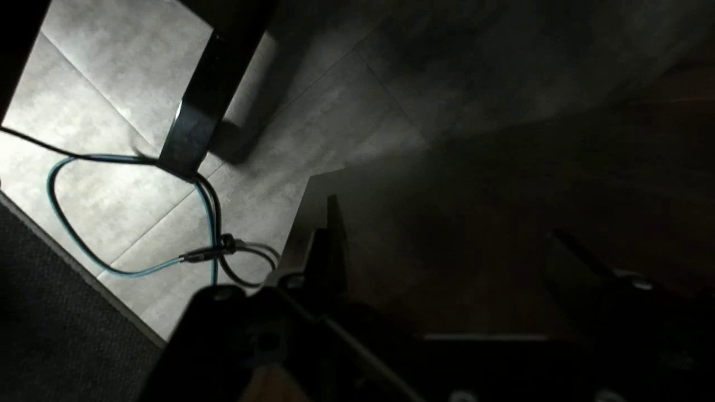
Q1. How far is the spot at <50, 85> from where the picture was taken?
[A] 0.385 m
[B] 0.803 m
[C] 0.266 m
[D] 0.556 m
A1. B

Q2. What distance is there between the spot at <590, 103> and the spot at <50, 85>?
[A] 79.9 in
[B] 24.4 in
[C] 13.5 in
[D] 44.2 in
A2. D

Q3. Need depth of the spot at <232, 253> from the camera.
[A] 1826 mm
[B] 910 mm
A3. B

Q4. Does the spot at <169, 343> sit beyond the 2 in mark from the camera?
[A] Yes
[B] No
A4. A

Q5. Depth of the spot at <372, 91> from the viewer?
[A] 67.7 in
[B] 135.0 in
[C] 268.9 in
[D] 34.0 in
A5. D

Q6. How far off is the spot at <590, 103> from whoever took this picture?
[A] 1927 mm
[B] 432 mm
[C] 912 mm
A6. C

